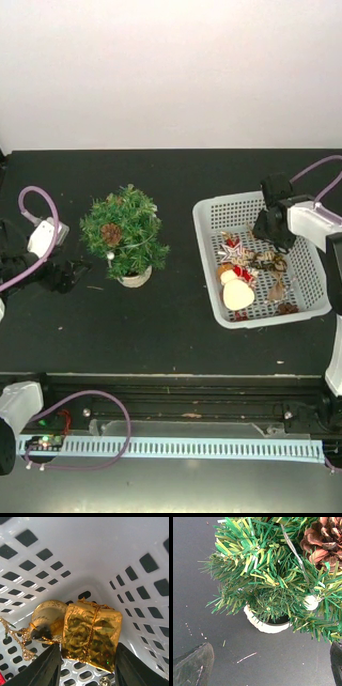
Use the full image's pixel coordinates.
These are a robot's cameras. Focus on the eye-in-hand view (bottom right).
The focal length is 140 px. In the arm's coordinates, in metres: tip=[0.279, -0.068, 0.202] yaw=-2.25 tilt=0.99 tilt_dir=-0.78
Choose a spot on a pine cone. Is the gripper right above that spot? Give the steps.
Pine cone: at (332, 538)
Where the gripper would land: (257, 671)
Offset right in the picture ≈ 0.031 m
Offset up in the picture ≈ 0.059 m
Picture right, in the arm's axes = (cos(yaw), sin(yaw)) = (cos(-2.25), sin(-2.25)) = (-0.628, -0.778)
Picture up, in the arm's axes = (-sin(yaw), cos(yaw)) = (0.778, -0.628)
Move = offset right × picture right + offset up × picture up = 0.031 × (-0.628, -0.778) + 0.059 × (0.778, -0.628) = (0.026, -0.061) m
New position = tip + move = (0.279, -0.068) + (0.026, -0.061) = (0.305, -0.129) m
Distance to move = √(0.026² + (-0.061)²) = 0.066 m
Lined up (within 0.02 m)? 0.066 ≥ 0.02, so no
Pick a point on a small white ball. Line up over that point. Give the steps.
Small white ball: at (311, 602)
Where the gripper would land: (257, 671)
Offset right in the picture ≈ 0.039 m
Offset up in the picture ≈ 0.047 m
Picture right, in the arm's axes = (cos(yaw), sin(yaw)) = (cos(-2.25), sin(-2.25)) = (-0.628, -0.778)
Picture up, in the arm's axes = (-sin(yaw), cos(yaw)) = (0.778, -0.628)
Move = offset right × picture right + offset up × picture up = 0.039 × (-0.628, -0.778) + 0.047 × (0.778, -0.628) = (0.012, -0.060) m
New position = tip + move = (0.279, -0.068) + (0.012, -0.060) = (0.291, -0.128) m
Distance to move = √(0.012² + (-0.060)²) = 0.061 m
Already lined up (within 0.02 m)? 0.061 ≥ 0.02, so no
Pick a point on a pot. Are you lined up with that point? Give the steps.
Pot: at (264, 626)
Where the gripper would land: (257, 671)
Offset right in the picture ≈ 0.007 m
Offset up in the picture ≈ 0.076 m
Picture right, in the arm's axes = (cos(yaw), sin(yaw)) = (cos(-2.25), sin(-2.25)) = (-0.628, -0.778)
Picture up, in the arm's axes = (-sin(yaw), cos(yaw)) = (0.778, -0.628)
Move = offset right × picture right + offset up × picture up = 0.007 × (-0.628, -0.778) + 0.076 × (0.778, -0.628) = (0.055, -0.053) m
New position = tip + move = (0.279, -0.068) + (0.055, -0.053) = (0.334, -0.121) m
Distance to move = √(0.055² + (-0.053)²) = 0.076 m
Lined up (within 0.02 m)? 0.076 ≥ 0.02, so no
